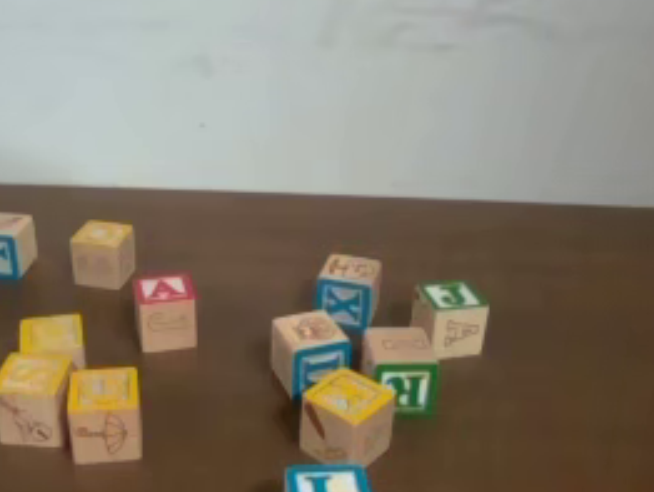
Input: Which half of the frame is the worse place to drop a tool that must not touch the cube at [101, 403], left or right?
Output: Left
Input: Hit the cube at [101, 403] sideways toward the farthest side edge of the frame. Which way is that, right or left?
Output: Right
